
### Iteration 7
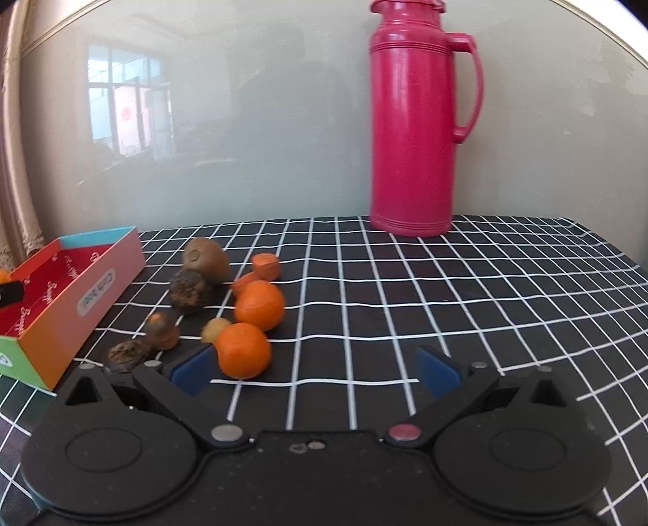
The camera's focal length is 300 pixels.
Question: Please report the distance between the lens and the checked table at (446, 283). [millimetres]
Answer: 314 mm

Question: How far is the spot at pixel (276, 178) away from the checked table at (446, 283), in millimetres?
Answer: 355 mm

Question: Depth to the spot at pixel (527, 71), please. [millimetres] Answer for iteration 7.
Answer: 393 mm


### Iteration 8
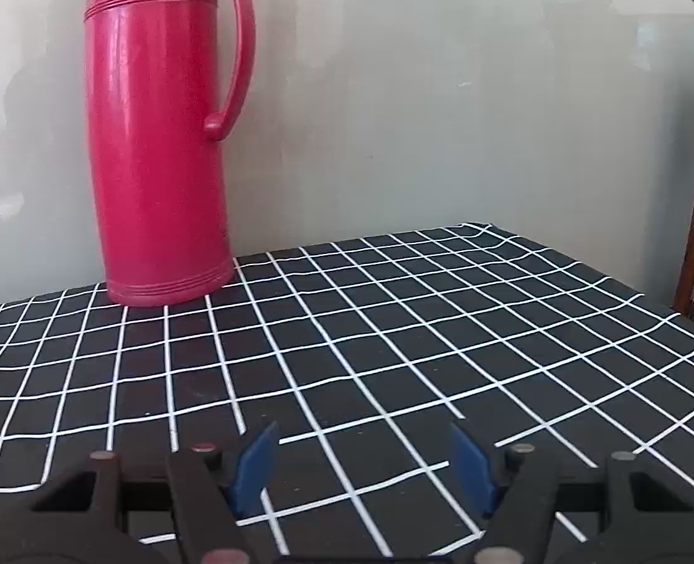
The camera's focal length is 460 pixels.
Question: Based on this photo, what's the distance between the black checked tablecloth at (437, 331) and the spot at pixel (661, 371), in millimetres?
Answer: 179 mm

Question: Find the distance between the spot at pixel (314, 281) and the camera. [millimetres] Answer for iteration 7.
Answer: 331 mm

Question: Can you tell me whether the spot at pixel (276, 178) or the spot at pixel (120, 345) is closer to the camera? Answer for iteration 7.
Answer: The spot at pixel (120, 345)


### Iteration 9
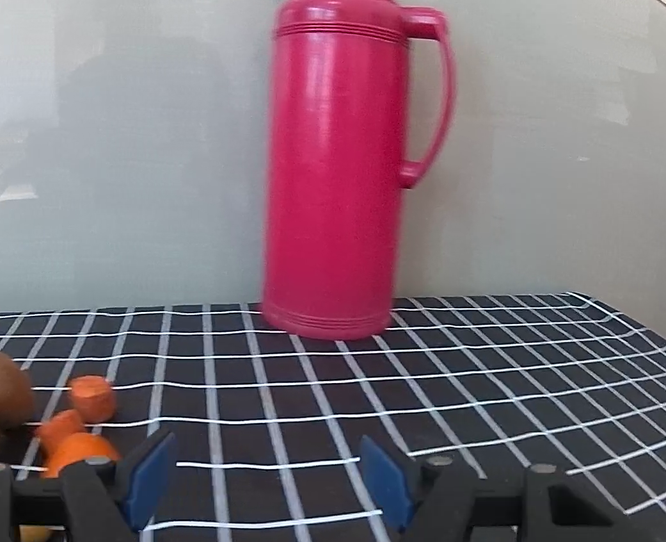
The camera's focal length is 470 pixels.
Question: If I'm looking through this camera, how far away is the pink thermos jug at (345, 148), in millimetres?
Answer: 415 mm


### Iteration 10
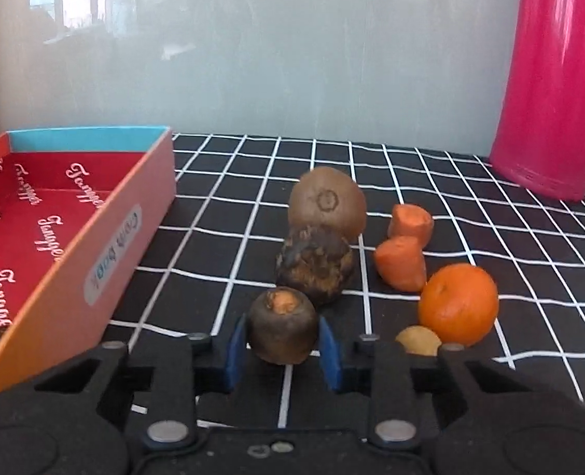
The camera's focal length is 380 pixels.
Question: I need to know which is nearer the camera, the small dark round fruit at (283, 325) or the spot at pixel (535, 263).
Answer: The small dark round fruit at (283, 325)

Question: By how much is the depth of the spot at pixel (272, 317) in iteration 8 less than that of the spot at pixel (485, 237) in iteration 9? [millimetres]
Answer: 236 mm

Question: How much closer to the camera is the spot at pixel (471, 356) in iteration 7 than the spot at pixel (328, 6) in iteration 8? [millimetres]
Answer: 284 mm

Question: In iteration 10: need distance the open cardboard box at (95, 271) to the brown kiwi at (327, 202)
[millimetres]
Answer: 131 mm

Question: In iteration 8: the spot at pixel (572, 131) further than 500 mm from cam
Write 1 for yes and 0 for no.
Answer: 1

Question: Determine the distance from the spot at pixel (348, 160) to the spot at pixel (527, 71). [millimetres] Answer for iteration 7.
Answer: 449 mm

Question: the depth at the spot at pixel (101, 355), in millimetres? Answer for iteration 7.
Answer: 221 mm

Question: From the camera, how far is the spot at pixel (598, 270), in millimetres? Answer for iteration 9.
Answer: 702 mm

